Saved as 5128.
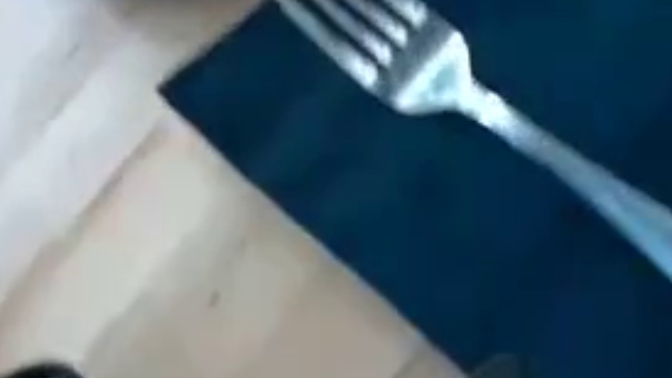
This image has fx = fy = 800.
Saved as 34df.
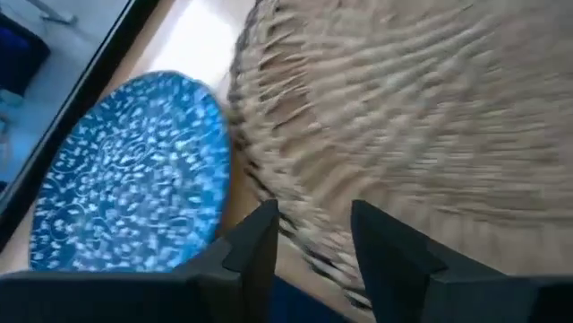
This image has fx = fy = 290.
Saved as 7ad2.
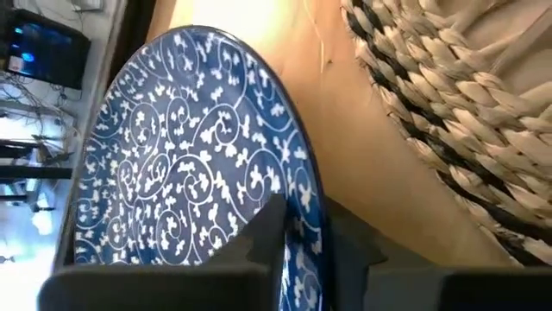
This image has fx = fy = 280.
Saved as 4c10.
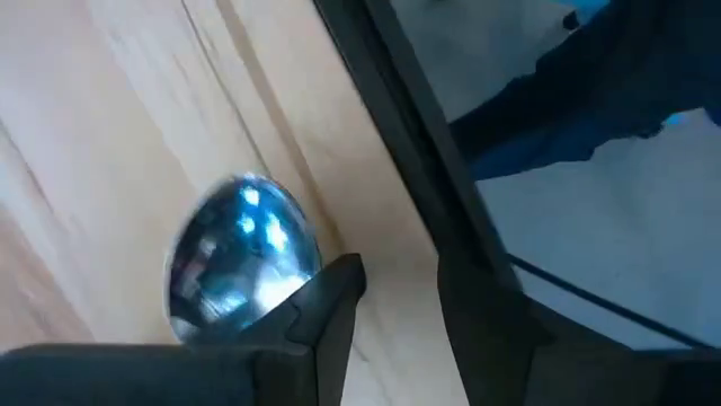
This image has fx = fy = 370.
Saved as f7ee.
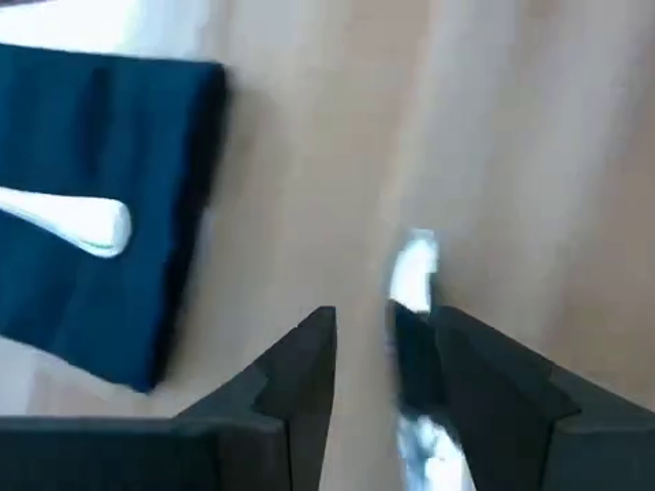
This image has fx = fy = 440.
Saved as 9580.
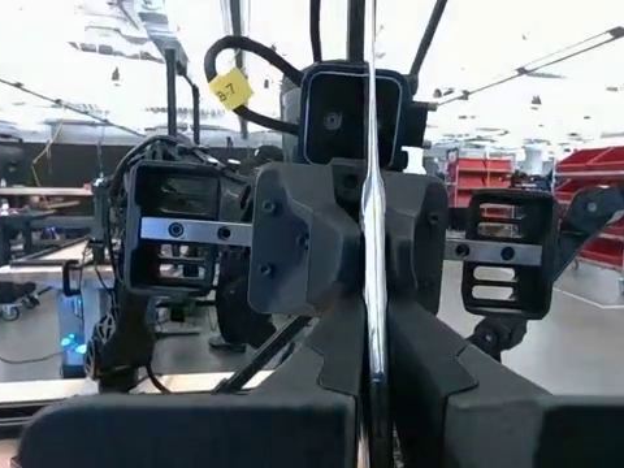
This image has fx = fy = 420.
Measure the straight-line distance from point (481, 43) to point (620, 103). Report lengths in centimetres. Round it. 186 centimeters
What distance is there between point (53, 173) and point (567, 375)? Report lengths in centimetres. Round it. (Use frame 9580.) 555 centimeters
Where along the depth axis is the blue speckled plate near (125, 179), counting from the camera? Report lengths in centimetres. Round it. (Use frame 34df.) 26 centimeters
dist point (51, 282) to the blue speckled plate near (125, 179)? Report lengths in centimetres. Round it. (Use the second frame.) 25 centimeters
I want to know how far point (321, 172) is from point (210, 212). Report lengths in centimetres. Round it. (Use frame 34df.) 8 centimeters
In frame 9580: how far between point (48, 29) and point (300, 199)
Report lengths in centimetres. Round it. 558 centimeters
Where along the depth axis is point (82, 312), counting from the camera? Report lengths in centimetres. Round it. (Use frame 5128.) 27 centimeters
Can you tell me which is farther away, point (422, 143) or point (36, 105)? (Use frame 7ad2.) Point (36, 105)
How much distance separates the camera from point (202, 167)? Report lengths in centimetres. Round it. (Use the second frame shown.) 22 centimeters
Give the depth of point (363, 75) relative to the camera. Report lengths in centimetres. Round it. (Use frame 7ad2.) 11 centimeters
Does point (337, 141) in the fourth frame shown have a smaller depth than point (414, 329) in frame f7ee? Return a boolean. True
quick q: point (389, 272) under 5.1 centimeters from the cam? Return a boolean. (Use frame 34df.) False
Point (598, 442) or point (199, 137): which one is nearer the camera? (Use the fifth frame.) Point (598, 442)
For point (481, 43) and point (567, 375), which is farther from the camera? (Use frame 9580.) Point (481, 43)
